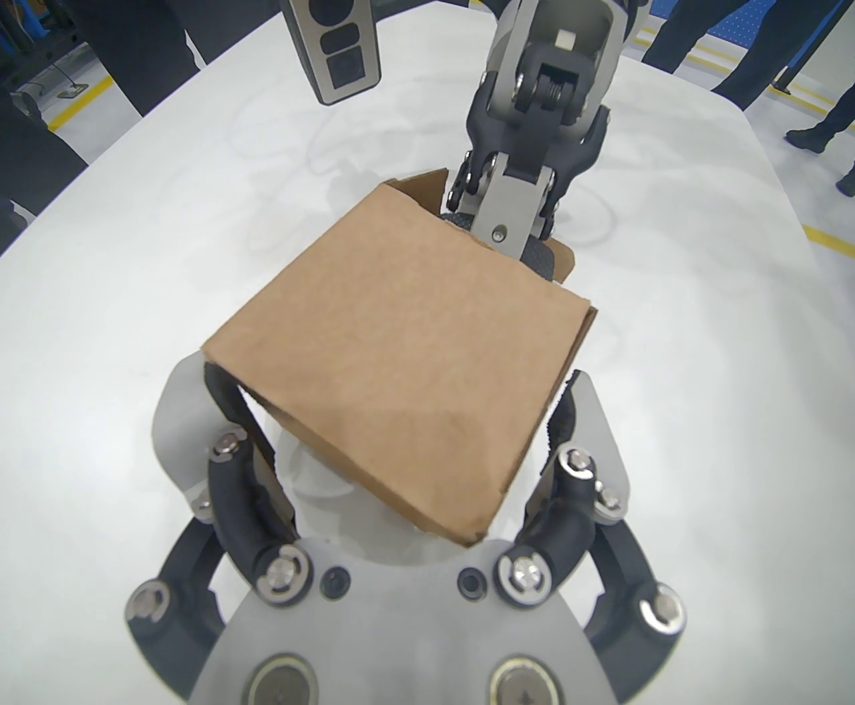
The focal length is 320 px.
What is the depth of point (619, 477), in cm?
8.4
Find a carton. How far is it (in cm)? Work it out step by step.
Position in the image: (401, 375)
Edges: (273, 279), (533, 431)
Size in pixels = √((533 − 273)² + (431 − 279)²) = 301 px
Physical size ≈ 9.2 cm
Distance = focal length × physical size / size in pixels = 320 × 9.2 / 301 = 9.8 cm
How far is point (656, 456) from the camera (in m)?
0.158
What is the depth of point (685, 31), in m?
0.968
